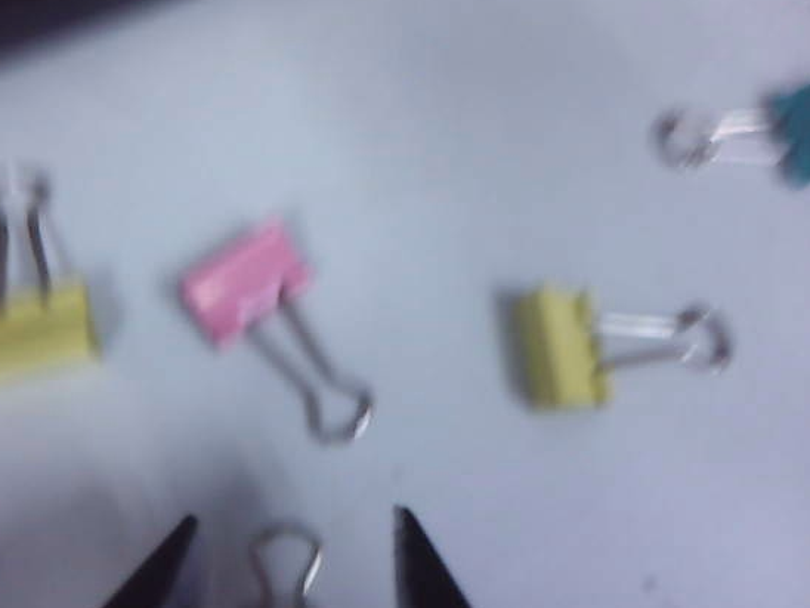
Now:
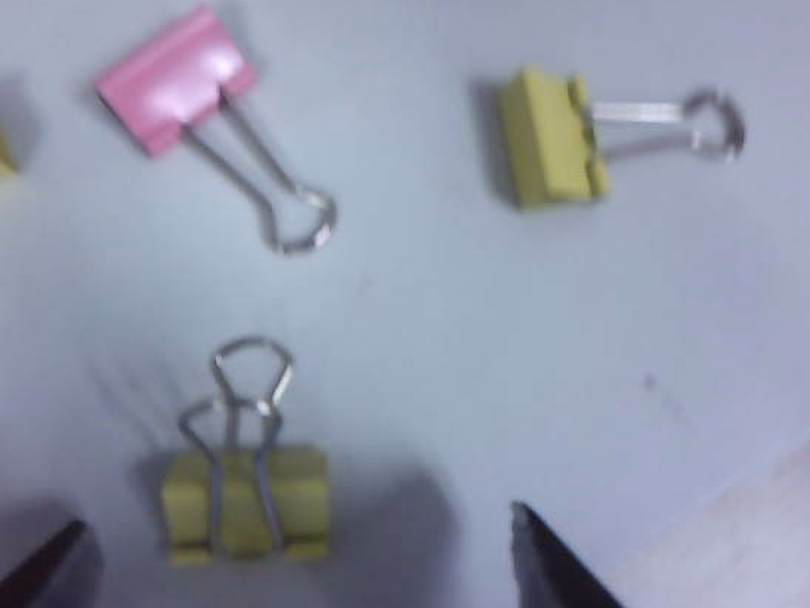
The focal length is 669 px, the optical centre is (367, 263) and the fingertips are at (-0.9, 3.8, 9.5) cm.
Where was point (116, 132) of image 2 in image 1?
[187, 324]
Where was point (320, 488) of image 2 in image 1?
out of view
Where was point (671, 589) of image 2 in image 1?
out of view
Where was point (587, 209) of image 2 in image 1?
[592, 413]
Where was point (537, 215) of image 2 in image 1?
[549, 416]
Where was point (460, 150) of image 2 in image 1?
[482, 353]
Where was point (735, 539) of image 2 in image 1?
out of view
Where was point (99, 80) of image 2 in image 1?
[183, 283]
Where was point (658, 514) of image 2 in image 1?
out of view
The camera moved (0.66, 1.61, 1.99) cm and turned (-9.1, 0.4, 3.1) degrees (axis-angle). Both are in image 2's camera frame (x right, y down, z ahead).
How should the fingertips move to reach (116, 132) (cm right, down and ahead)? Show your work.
Match in image 1: (187, 324)
Lens distortion: small
With the camera's turn undone = (187, 324) rotated by (9.1, -0.4, -3.1) degrees = (183, 227)
Parallax in y = 227 - 132 = 95 px
Pixels from centre = 227 - 263 = -36 px
Depth = (focal length · move down - pixels from centre · move ahead) / parallax = (669 · 1.61 - (-36) · 1.99) / 95 = (1077.09 - (-71.64)) / 95 = 1148.73 / 95 = 12.1 cm
Right of the camera = (x - centre x) · depth / focal length = (116 - 367) · 12.1 / 669 = -4.5 cm
Down from the camera = (y - centre y) · depth / focal length = (132 - 263) · 12.1 / 669 = -2.4 cm
From the fingertips = (right, down, depth) - fingertips = (-4.5, -2.4, 12.1) - (-0.9, 3.8, 9.5) = (-3.6, -6.2, 2.6) cm
Is that point where the fingertips would close? no
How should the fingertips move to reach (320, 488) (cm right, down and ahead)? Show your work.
Match in image 1: out of view, so can't triangulate
Estimated depth ≈ 10.5 cm
Right of the camera = (x - centre x) · depth / focal length = (320 - 367) · 10.5 / 669 = -0.7 cm
Down from the camera = (y - centre y) · depth / focal length = (488 - 263) · 10.5 / 669 = 3.5 cm
From the fingertips = (right, down, depth) - fingertips = (-0.7, 3.5, 10.5) - (-0.9, 3.8, 9.5) = (0.2, -0.3, 1.0) cm
Is that point where the fingertips would close? maybe
